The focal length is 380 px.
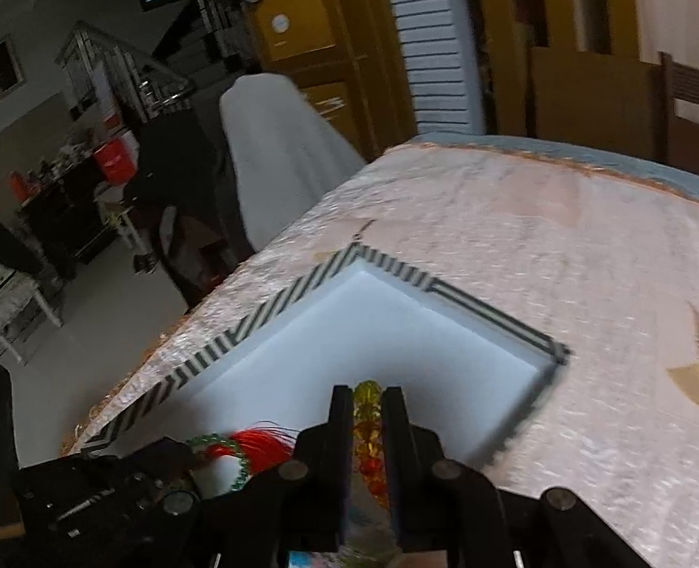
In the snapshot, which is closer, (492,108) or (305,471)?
(305,471)

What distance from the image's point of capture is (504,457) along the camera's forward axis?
207 mm

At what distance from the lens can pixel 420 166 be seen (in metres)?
0.554

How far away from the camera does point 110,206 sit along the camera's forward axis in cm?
226.2

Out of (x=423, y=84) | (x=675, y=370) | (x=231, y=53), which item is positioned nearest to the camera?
(x=675, y=370)

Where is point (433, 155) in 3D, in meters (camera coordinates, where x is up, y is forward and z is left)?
(0.212, 0.575, -0.136)

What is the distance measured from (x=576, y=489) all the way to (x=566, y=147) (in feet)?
1.789

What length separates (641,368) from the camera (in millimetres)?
217

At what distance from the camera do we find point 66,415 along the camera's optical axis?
4.745 ft

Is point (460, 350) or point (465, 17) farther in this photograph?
point (465, 17)

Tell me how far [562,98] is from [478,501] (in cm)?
104.4

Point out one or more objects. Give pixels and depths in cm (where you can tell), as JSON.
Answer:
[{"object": "tray", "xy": [256, 321], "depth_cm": 32.6}, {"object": "multicoloured bead bracelet", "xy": [369, 433]}, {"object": "green beads", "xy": [214, 441], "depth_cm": 26.1}]

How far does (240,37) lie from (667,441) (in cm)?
392.6

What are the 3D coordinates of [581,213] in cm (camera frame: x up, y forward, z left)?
(8.8, 37.6, -27.5)

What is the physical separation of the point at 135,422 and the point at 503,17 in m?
1.142

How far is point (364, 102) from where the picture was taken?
1.091 meters

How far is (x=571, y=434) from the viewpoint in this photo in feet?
0.665

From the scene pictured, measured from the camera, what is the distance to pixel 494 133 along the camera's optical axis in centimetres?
109.8
